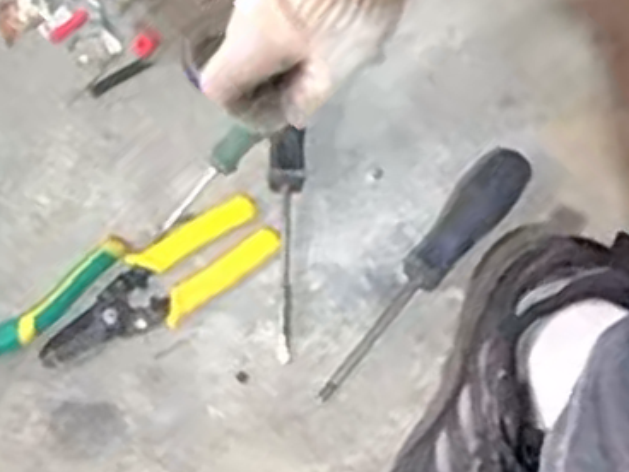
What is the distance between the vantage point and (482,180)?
0.701 metres

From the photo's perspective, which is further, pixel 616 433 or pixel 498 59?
pixel 498 59

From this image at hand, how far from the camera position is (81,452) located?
2.156ft

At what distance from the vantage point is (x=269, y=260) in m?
0.699

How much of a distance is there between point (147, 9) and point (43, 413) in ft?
0.956

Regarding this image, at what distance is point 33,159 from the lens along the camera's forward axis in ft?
2.384

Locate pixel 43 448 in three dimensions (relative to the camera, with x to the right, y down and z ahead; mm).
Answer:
(-166, 131, 657)

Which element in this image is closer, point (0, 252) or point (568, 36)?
point (0, 252)

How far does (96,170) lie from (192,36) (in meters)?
0.118

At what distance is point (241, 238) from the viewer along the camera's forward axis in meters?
0.703

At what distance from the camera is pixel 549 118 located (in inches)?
29.72

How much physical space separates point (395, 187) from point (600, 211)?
141 mm

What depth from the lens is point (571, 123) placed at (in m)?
0.755

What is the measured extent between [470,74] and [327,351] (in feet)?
0.736

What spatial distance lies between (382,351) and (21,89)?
0.308 m

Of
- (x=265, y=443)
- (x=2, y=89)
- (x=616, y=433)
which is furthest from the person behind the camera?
(x=2, y=89)

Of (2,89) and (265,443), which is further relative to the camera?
(2,89)

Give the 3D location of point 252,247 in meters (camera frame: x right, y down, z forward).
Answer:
(-0.041, 0.007, 0.701)

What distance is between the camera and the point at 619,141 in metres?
0.755

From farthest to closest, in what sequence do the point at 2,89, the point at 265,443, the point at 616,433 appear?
1. the point at 2,89
2. the point at 265,443
3. the point at 616,433

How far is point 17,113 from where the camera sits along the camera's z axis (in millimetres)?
738

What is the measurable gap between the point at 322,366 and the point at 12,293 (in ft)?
0.669

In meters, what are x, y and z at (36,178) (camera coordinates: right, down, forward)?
(-0.187, -0.039, 0.722)
